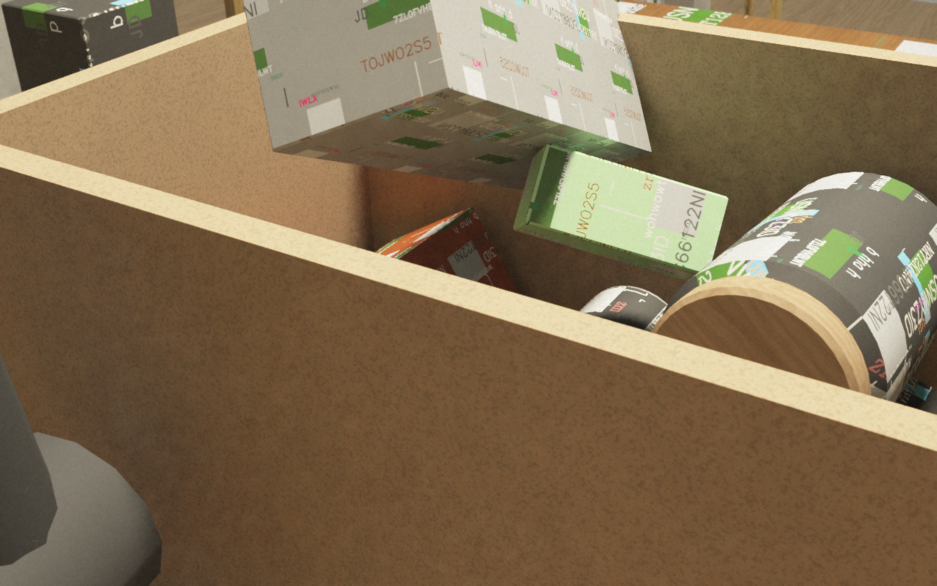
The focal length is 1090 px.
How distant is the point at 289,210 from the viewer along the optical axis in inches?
22.05

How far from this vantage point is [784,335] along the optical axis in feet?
1.115

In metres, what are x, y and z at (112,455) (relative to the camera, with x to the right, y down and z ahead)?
(-0.132, 0.060, 0.403)

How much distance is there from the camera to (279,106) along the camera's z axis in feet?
1.116

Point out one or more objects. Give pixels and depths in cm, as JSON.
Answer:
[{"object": "box", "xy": [446, 83], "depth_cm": 31.4}]

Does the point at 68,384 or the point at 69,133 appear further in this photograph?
the point at 69,133

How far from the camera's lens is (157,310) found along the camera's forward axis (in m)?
0.346

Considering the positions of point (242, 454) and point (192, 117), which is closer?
point (242, 454)

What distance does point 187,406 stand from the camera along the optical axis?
361mm

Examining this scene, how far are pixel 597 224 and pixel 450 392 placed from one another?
143 millimetres

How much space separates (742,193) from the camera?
493 millimetres

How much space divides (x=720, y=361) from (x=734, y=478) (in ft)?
0.090

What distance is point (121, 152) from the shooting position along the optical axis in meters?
0.456

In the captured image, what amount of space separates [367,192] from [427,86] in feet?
0.990

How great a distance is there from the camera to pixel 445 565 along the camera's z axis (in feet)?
1.061

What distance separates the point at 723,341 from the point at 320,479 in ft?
0.447

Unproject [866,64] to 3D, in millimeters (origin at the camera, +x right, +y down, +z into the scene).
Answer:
(160, -92, 438)

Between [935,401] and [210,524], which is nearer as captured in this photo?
[210,524]
